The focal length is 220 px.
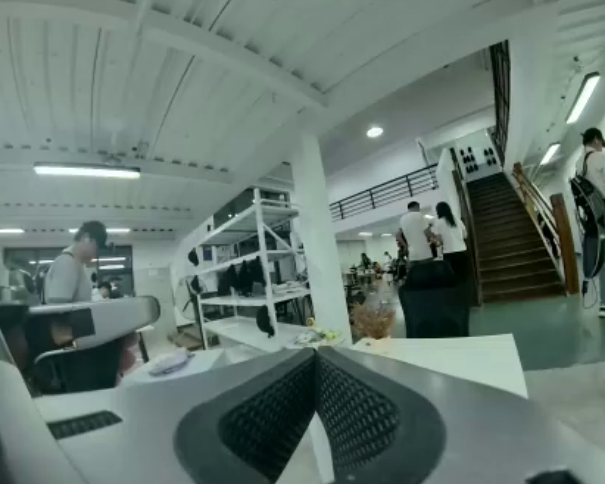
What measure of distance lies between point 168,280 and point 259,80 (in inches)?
198.94

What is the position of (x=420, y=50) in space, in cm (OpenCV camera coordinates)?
(86.5, -146.1, 122.5)

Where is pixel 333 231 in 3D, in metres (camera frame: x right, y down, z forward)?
(0.294, -0.098, 2.103)

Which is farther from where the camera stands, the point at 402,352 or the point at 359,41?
the point at 359,41

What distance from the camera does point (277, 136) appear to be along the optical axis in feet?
7.77

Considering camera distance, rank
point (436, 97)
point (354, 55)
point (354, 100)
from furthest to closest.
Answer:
point (436, 97), point (354, 100), point (354, 55)

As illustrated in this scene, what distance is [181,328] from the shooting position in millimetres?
4962

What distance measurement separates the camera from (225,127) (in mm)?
2154

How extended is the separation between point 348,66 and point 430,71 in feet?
2.22

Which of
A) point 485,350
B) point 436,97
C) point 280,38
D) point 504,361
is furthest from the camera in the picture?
point 436,97

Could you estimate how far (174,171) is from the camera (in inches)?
102.36

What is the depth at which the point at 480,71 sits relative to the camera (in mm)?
3715

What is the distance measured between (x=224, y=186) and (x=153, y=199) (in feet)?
4.71

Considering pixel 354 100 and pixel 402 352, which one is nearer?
pixel 402 352

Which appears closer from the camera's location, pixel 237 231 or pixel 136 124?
pixel 136 124

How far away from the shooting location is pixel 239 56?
1243 millimetres

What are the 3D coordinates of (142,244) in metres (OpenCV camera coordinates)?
(-3.817, 0.087, 4.753)

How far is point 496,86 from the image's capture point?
2.56 metres

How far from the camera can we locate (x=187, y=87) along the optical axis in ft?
5.01

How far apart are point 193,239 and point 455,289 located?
18.822ft

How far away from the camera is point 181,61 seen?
1.26 meters

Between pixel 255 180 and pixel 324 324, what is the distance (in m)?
2.08

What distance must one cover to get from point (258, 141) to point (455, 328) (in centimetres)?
268.9
